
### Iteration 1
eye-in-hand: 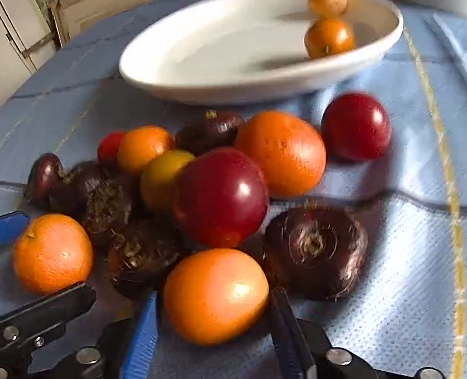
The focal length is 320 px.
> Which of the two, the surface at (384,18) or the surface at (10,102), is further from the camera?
surface at (10,102)
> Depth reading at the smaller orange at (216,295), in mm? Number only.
105
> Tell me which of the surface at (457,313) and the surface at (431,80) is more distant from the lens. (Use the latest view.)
surface at (431,80)
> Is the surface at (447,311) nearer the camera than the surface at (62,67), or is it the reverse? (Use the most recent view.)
surface at (447,311)

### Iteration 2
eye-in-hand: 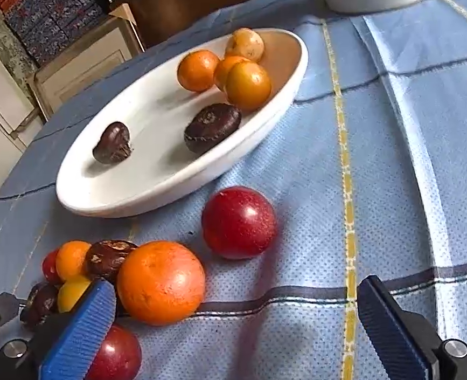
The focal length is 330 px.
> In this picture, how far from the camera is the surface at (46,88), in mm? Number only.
1317
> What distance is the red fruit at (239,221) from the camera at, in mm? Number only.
158
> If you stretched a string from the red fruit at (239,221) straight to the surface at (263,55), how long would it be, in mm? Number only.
211
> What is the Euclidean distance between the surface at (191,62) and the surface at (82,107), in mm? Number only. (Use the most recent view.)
366
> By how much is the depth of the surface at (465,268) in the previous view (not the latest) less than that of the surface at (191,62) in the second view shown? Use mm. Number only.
201
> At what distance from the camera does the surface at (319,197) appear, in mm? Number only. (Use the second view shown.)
181
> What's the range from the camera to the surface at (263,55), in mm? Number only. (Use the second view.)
307
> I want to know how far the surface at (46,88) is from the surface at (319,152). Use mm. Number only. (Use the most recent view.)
1511
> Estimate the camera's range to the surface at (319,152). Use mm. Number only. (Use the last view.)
205
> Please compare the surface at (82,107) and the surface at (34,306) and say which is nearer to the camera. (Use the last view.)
surface at (34,306)
